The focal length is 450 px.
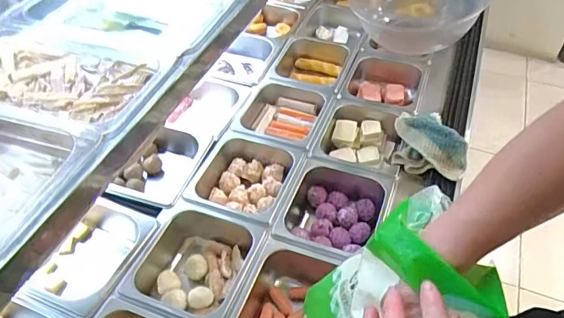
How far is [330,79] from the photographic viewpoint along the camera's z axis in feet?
3.376

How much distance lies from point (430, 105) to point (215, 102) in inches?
19.62

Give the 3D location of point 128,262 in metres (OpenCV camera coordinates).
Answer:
(-0.222, 0.150, 0.650)

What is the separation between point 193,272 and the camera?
691mm

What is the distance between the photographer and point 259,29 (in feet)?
3.894

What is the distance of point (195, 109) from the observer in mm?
964

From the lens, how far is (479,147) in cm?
203.5

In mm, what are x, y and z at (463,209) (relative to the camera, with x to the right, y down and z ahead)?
(138, 38, 343)

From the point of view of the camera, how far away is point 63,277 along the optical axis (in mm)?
704

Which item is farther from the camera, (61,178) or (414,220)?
(61,178)

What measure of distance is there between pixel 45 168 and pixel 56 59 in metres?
0.183

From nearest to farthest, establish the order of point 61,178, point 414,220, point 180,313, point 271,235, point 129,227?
point 414,220 < point 61,178 < point 180,313 < point 271,235 < point 129,227

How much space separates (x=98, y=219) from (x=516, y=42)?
2.564 metres

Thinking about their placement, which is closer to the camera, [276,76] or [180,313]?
[180,313]

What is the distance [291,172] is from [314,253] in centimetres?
17.9

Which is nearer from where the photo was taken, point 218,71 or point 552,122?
point 552,122

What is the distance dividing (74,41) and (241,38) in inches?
19.56

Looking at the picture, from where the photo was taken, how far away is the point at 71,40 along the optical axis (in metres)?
0.651

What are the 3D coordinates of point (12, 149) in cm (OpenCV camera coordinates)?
(-32.5, -1.2, 54.3)

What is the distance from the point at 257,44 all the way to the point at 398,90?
0.360 m

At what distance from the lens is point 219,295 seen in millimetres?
678

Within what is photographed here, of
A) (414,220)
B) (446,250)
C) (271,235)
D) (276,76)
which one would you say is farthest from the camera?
(276,76)

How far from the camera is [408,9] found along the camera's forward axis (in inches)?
47.00
